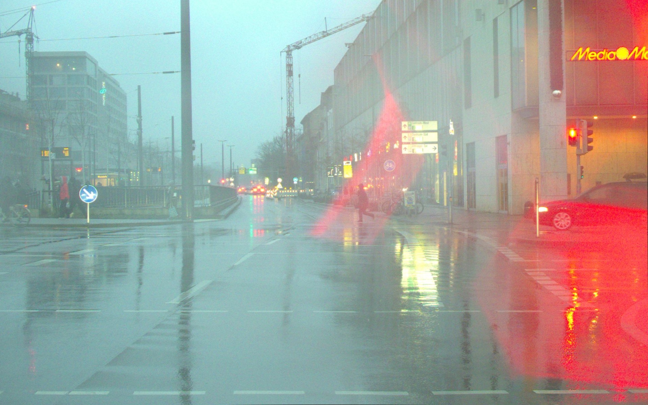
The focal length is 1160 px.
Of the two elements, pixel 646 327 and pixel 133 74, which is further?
pixel 133 74

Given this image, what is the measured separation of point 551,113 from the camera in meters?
45.5

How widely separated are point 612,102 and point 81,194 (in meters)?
22.5

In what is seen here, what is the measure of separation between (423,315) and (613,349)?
153ft

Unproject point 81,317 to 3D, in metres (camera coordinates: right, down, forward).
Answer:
(-8.10, 4.01, 39.06)

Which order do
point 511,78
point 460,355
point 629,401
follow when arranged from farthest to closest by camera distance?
1. point 460,355
2. point 511,78
3. point 629,401

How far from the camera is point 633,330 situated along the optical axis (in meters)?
11.5

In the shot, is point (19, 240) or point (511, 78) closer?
point (19, 240)

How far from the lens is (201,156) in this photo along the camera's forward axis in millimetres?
45662

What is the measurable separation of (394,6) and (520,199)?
38.6ft

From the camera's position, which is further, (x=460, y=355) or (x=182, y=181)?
(x=460, y=355)

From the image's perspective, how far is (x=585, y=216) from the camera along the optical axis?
35036 mm

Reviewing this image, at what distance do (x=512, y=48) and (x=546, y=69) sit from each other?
25.3 ft

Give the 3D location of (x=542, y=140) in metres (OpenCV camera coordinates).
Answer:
(9.73, -2.54, 50.89)

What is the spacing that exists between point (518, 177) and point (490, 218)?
5455 millimetres

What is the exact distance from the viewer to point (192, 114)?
45726mm

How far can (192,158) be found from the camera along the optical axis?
149ft

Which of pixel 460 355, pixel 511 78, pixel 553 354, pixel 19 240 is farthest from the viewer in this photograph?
pixel 460 355

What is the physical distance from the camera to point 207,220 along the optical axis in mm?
44020

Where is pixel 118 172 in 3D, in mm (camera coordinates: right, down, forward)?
(-6932, -875, 39483)

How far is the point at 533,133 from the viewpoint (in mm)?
50902

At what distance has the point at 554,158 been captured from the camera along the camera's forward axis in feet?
148

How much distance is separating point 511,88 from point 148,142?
19.9 metres
